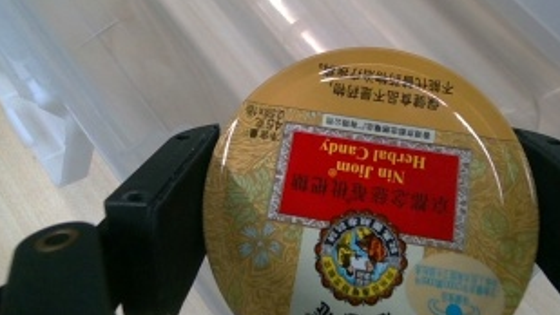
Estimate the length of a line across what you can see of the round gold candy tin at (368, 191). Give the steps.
True span ≈ 6.3 cm
Edge pixels: (207, 191), (533, 191)
Span in the image = 533 - 207 = 326 px
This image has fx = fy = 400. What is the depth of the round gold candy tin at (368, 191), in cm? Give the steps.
Depth = focal length × true span / span in the image = 400 × 6.3 / 326 = 7.7 cm
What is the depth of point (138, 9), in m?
0.241
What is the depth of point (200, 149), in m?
0.082
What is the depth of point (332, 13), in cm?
24.4
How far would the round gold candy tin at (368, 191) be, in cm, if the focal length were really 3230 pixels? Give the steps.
Depth = focal length × true span / span in the image = 3230 × 6.3 / 326 = 62.4 cm
